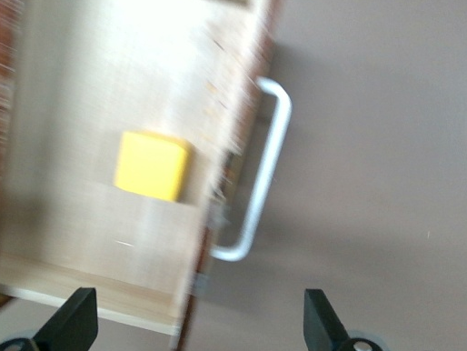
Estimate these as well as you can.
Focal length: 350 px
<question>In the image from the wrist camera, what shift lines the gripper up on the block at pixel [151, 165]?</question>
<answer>left by 2 in; up by 2 in</answer>
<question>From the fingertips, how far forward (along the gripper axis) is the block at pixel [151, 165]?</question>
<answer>around 6 in</answer>
